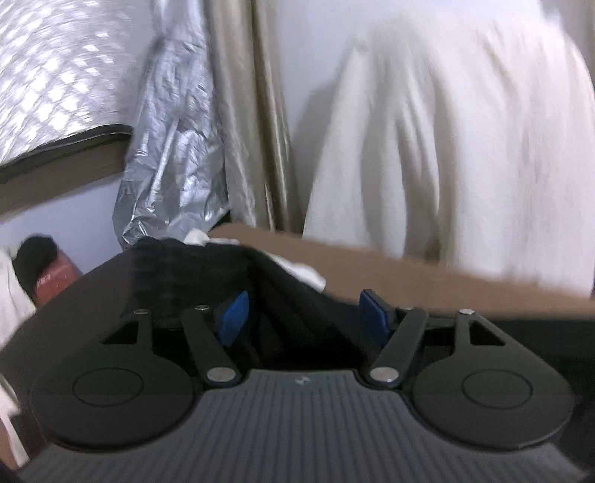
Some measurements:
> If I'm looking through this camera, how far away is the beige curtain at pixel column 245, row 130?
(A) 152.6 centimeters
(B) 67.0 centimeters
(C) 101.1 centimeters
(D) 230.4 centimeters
C
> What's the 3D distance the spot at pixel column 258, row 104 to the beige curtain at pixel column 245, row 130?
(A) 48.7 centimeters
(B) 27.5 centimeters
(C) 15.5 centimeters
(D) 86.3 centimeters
C
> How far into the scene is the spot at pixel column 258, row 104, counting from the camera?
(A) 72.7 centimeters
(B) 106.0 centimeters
B
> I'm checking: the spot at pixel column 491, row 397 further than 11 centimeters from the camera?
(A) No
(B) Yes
A
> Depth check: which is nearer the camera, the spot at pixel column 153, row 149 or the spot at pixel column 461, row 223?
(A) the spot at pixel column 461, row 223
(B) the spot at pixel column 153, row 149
A
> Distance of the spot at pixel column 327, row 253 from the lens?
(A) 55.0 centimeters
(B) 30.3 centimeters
A
